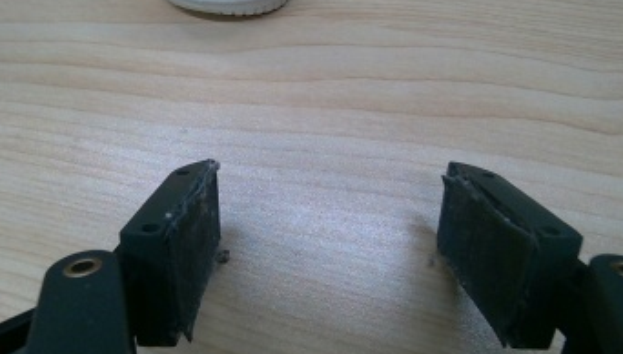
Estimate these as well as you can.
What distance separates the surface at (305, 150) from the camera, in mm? 121
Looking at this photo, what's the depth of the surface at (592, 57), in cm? 14.4
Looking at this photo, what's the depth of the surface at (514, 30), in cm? 15.0
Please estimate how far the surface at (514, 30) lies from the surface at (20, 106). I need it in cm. 17.6
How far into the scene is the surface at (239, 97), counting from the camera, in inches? 5.1
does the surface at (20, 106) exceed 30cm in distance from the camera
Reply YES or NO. NO
